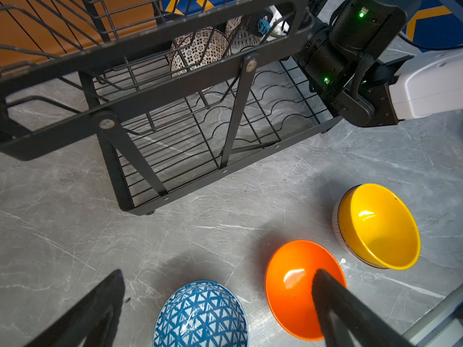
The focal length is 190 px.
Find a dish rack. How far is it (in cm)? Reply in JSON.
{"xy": [185, 124], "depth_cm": 38.0}
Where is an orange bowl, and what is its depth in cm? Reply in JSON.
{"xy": [297, 260], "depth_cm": 29.5}
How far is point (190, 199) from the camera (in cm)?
34.0
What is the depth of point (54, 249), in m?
0.303
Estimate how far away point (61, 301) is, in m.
0.284
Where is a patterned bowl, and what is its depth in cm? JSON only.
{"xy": [202, 316], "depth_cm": 28.4}
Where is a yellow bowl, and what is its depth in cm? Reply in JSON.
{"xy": [374, 223], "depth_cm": 31.5}
